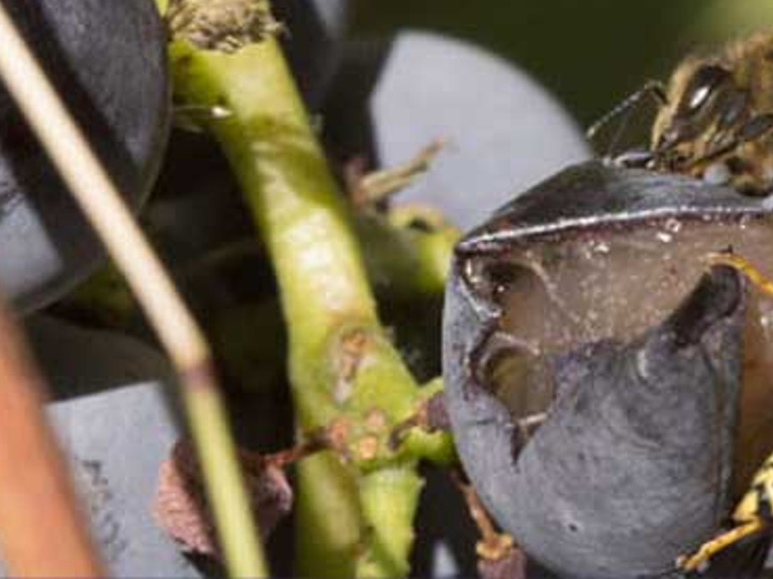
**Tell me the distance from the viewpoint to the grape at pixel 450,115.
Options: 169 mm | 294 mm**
169 mm

